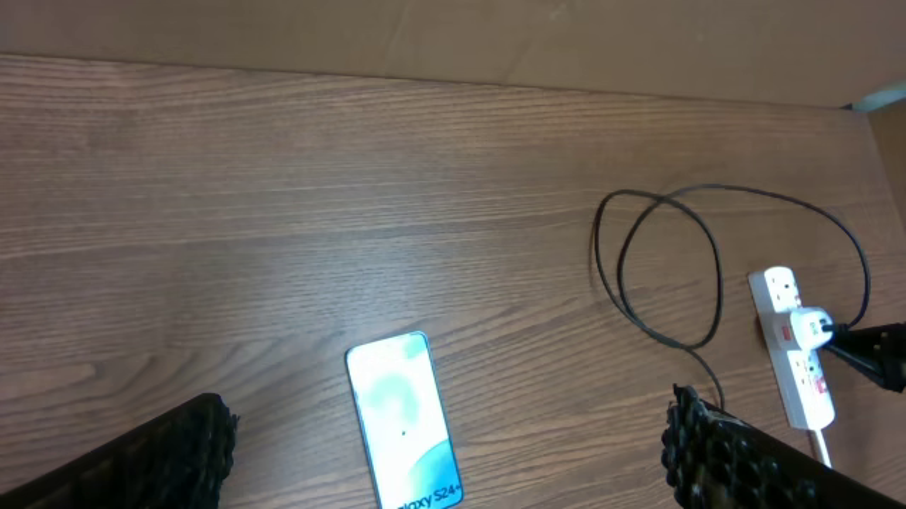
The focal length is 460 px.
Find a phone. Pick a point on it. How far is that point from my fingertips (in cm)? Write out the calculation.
Where the fingertips would meet: pixel (449, 418), depth ≈ 9.5 cm
Phone: pixel (388, 365), depth ≈ 41.3 cm
Ahead = object depth − fingertip depth = 41.3 − 9.5 = 31.8 cm
Right of the fingertips ≈ -5.8 cm
Down from the fingertips ≈ 6.5 cm
Total distance = √(ahead² + right² + down²) = √(31.8² + (-5.8)² + 6.5²) = 33.0 cm
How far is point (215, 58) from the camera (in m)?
0.415
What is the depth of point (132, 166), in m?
0.383
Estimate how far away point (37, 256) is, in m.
0.347
